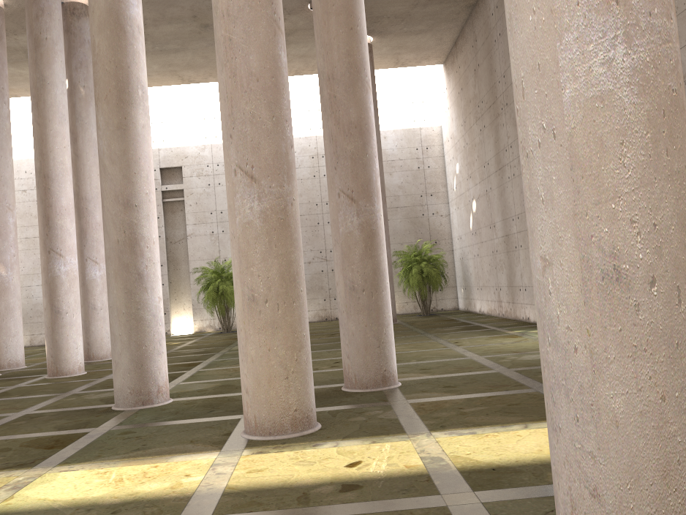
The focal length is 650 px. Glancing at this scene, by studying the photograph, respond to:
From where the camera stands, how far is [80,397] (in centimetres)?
1109

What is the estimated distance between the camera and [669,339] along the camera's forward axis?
2.88m

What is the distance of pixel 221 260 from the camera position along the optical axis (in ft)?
93.3

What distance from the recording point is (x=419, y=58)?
86.9ft

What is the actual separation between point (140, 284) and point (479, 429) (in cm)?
549

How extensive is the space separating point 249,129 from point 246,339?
2.25m

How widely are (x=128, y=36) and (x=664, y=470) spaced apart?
935 cm

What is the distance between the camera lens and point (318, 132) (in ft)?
94.5

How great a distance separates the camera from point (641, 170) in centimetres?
291

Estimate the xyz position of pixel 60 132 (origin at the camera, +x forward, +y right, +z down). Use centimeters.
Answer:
(1497, -657, -291)

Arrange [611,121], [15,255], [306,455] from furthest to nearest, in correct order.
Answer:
[15,255] > [306,455] > [611,121]

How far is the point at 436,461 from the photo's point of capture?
5470 millimetres

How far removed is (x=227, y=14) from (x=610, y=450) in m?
5.93

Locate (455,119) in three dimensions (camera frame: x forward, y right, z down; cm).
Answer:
(2614, 453, -556)

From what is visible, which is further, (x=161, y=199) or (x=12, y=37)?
(x=161, y=199)

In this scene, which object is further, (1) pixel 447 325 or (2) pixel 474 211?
(2) pixel 474 211

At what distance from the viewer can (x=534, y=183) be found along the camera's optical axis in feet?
10.5

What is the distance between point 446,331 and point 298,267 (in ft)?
39.0

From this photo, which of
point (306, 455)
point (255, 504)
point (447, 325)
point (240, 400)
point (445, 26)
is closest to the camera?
point (255, 504)

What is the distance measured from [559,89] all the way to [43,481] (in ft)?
17.9

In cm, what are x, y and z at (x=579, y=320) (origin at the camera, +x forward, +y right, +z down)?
(301, 109, 29)

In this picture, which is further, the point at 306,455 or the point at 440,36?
the point at 440,36

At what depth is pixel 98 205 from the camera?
18.4m
